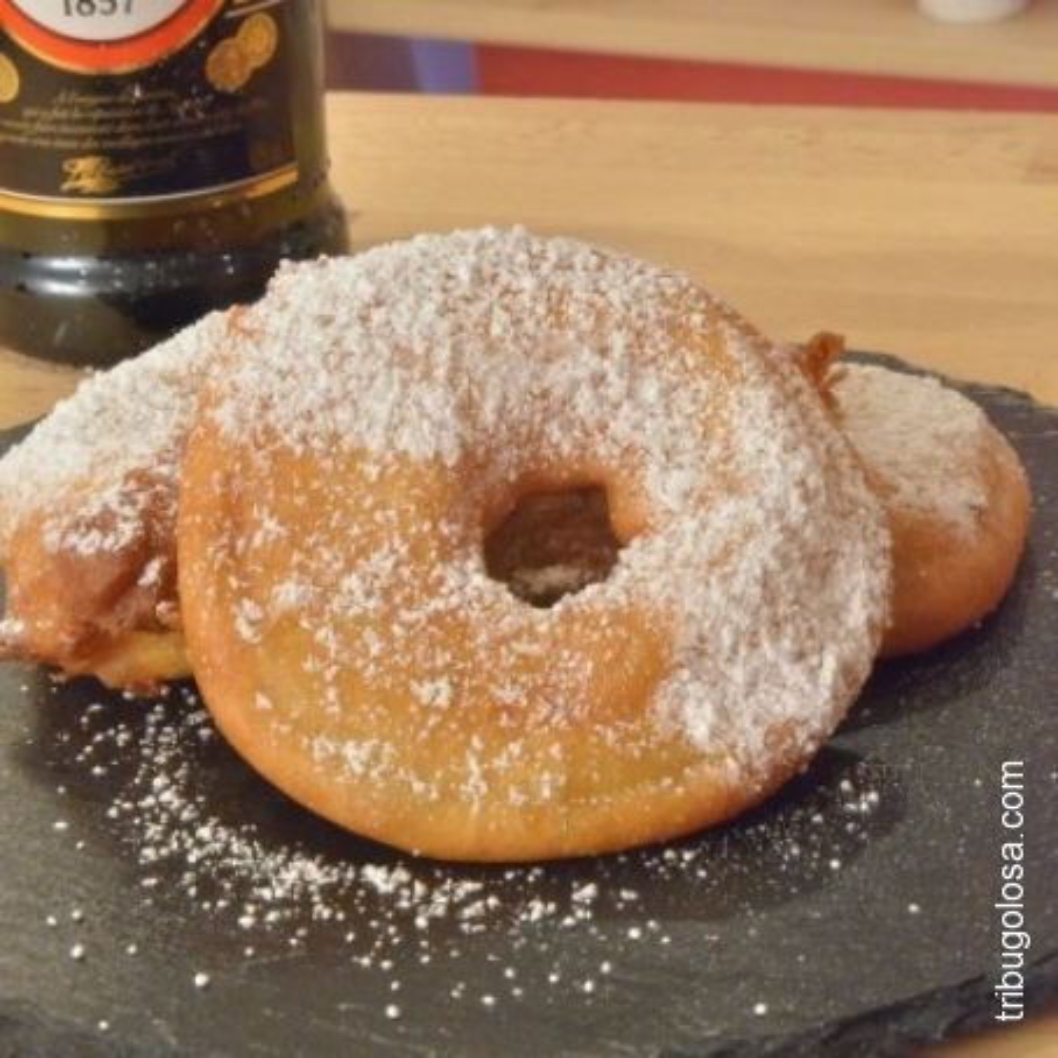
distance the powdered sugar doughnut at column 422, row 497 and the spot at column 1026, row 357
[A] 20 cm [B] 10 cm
A
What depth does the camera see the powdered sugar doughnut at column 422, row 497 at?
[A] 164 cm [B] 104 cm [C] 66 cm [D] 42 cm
D
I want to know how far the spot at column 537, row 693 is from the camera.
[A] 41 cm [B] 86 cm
A
